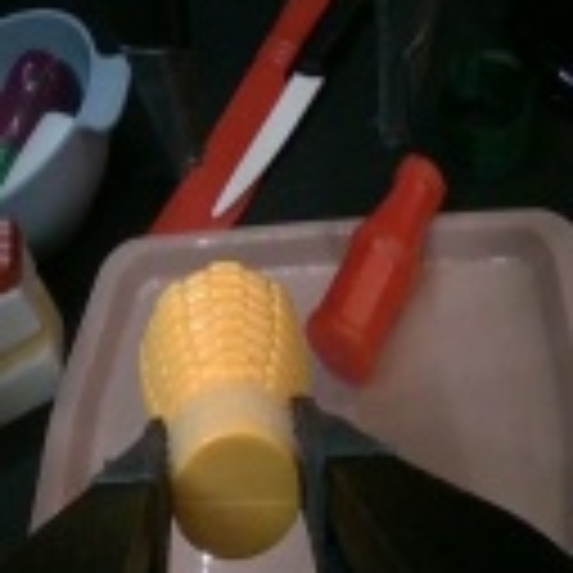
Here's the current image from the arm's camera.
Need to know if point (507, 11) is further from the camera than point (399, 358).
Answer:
Yes.
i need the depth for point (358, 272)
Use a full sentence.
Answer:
The distance between the camera and point (358, 272) comes out to 25.2cm.
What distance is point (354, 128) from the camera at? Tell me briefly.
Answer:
From the lens, point (354, 128) is about 32.7cm away.
